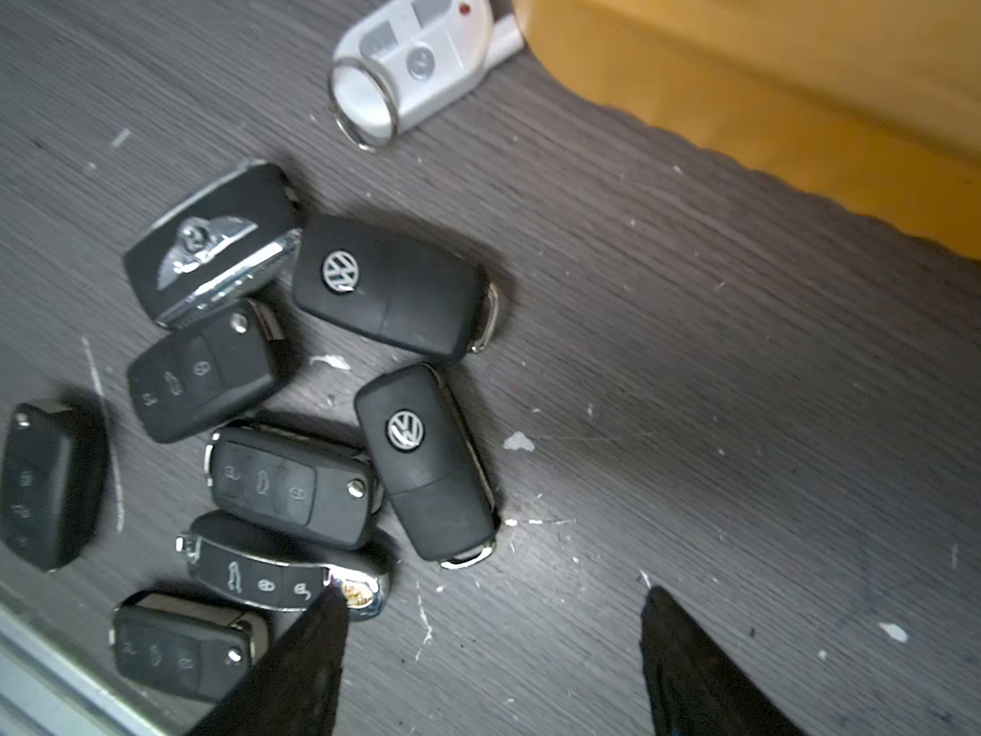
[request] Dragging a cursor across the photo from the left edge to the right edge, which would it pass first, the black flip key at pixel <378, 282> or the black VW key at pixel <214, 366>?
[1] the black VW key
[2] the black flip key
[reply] 1
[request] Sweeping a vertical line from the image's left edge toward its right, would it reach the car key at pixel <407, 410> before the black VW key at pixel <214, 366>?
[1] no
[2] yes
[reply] 1
